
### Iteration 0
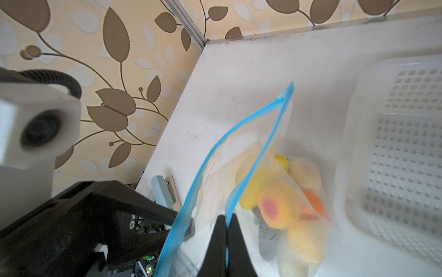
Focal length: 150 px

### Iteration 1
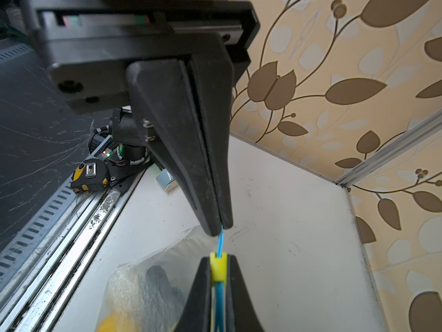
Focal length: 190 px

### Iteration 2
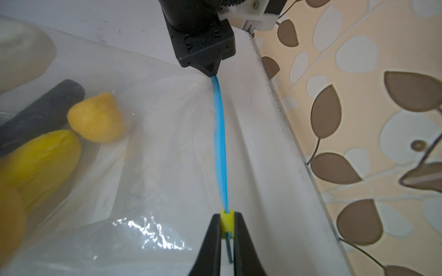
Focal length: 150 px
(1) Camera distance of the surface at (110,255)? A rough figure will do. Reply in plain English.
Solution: The distance between the lens and the surface at (110,255) is 17 cm.
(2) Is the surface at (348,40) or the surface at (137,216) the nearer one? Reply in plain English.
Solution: Between the surface at (137,216) and the surface at (348,40), the nearer to the camera turns out to be the surface at (137,216).
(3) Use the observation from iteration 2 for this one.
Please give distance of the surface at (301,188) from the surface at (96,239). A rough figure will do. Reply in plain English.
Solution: The 3D distance between the surface at (301,188) and the surface at (96,239) comes to 35 cm.
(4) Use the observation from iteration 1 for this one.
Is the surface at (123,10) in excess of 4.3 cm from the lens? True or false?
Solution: True
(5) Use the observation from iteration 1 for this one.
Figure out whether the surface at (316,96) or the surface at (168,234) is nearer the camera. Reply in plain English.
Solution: Weighing the surface at (168,234) against the surface at (316,96) for camera distance, the nearer is the surface at (168,234).
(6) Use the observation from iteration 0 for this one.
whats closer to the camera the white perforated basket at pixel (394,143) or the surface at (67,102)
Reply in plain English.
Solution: Of the white perforated basket at pixel (394,143) and the surface at (67,102), the one in front from the camera's view is the surface at (67,102).
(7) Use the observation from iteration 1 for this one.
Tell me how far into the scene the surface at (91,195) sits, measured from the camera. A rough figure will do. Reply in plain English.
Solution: The distance between the lens and the surface at (91,195) is 40 cm.
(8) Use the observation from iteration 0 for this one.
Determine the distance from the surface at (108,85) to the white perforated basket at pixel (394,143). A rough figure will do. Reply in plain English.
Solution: The estimated distance from the white perforated basket at pixel (394,143) to the surface at (108,85) is 81 cm.
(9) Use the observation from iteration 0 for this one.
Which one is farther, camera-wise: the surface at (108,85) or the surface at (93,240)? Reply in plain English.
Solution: Comparing the surface at (108,85) with the surface at (93,240), the object at greater depth is the surface at (108,85).
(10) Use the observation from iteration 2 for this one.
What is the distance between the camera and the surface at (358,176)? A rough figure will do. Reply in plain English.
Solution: Looking through the camera, the surface at (358,176) is about 31 cm away.
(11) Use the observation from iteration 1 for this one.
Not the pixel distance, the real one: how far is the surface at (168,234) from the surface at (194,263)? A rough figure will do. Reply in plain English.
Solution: Going straight from the surface at (168,234) to the surface at (194,263) covers 8 cm.
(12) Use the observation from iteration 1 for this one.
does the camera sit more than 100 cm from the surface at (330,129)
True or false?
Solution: False
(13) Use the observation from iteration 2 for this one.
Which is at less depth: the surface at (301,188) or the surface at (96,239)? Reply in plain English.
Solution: Measured from the camera, the closer of the surface at (301,188) and the surface at (96,239) is the surface at (96,239).
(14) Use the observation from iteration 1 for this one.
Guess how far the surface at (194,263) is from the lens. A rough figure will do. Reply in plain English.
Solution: The distance between the lens and the surface at (194,263) is 41 cm.
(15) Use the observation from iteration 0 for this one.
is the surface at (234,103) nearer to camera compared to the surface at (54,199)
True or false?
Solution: False
